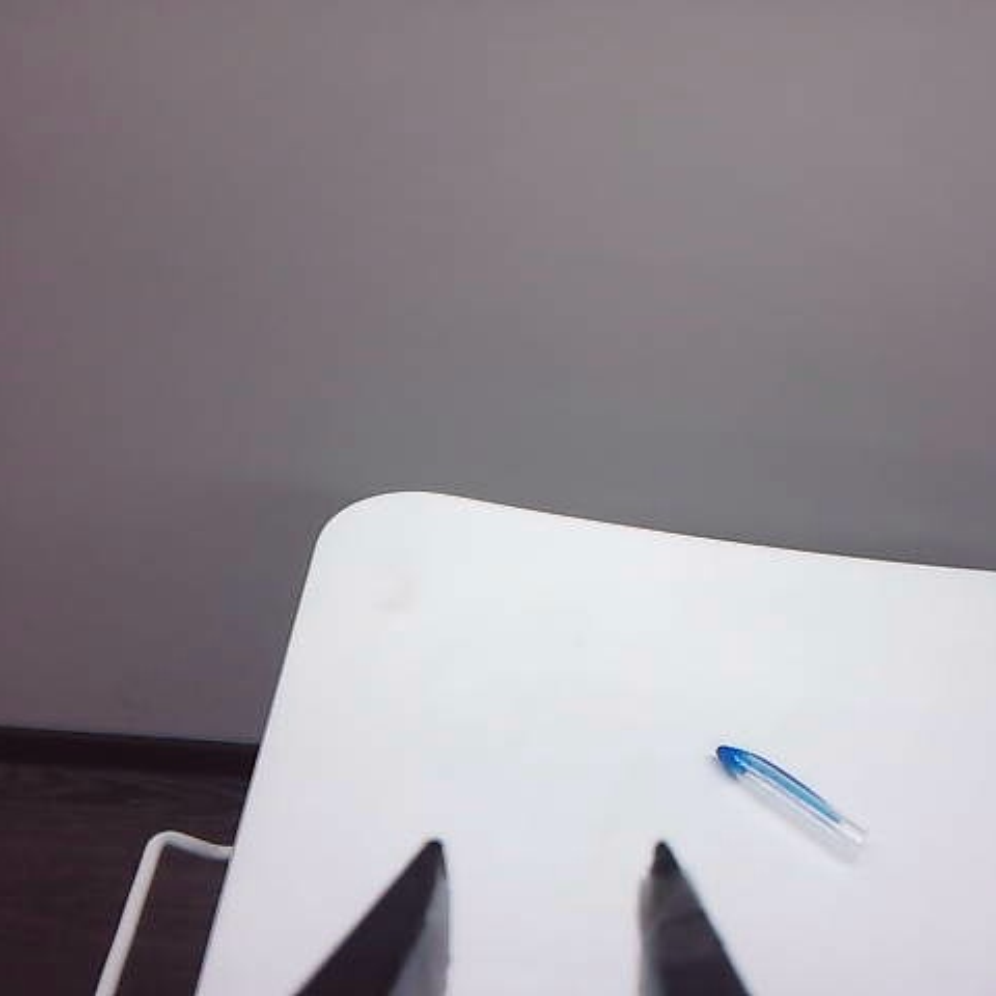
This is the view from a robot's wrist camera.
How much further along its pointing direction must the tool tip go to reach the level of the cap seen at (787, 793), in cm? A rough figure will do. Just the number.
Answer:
20
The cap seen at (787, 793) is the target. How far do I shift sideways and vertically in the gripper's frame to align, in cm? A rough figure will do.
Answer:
right 7, then down 20
